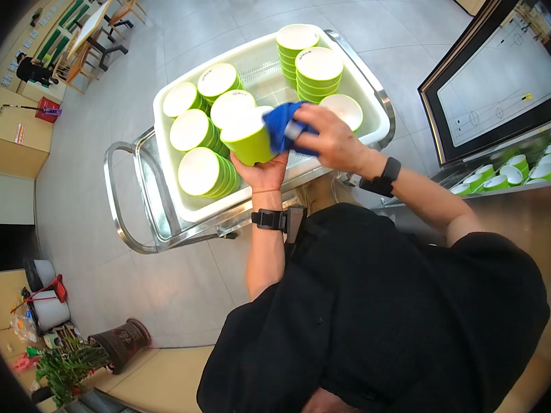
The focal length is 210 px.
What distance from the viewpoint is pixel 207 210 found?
452 mm

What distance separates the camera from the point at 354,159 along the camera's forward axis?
12.18 inches

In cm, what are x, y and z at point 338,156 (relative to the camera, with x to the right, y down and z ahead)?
(9.6, -7.6, 30.6)

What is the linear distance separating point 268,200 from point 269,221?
37mm

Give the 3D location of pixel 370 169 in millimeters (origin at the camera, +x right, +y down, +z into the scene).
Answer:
(151, -59, 309)

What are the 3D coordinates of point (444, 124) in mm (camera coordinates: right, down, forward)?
(982, -469, 869)

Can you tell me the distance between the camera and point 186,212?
1.535 feet

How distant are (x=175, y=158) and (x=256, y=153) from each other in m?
0.240

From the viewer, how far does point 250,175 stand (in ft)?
1.252

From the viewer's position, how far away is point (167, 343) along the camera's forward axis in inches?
50.61

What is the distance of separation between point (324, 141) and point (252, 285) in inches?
11.15

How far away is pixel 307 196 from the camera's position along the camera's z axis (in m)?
0.601

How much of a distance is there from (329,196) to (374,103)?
0.271m

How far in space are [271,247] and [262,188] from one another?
0.108m

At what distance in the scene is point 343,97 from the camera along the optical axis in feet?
1.440

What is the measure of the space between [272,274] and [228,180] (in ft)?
0.830

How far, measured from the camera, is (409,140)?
3.783 feet

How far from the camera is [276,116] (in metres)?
0.305
